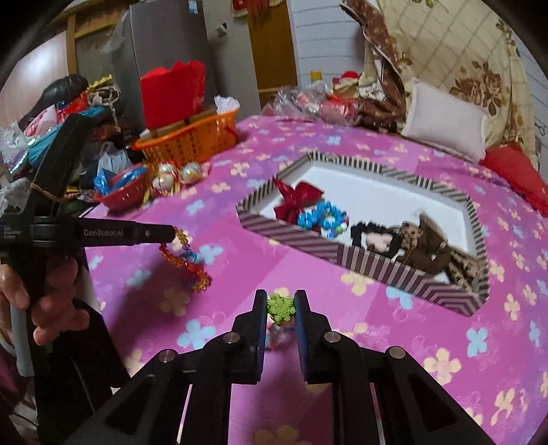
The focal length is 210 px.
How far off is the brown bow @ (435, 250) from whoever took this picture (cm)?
20.0 centimetres from the camera.
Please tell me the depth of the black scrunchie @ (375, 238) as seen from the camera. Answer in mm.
I'd estimate 238 millimetres.
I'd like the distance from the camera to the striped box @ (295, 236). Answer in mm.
Approximately 243 millimetres.
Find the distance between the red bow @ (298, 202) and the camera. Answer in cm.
29.8 centimetres from the camera.
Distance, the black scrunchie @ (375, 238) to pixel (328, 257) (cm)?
About 6.6 centimetres, straight-line.
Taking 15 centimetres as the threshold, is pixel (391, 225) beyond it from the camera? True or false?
True.
